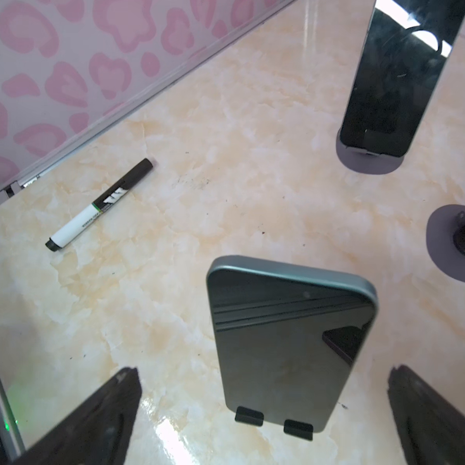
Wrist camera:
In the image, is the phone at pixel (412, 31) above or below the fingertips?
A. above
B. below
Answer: A
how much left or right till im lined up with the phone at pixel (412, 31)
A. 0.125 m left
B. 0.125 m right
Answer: B
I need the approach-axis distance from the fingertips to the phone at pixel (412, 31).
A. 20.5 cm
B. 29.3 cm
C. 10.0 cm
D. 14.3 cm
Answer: A
